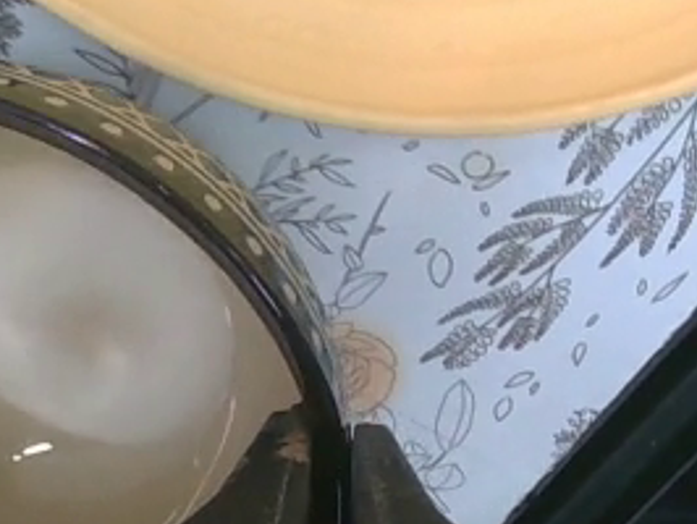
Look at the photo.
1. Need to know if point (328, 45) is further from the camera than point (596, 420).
No
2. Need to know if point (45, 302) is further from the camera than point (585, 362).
No
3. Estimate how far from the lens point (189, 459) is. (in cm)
19.7 cm
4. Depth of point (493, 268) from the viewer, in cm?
21.1 cm
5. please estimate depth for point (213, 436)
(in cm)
19.6 cm
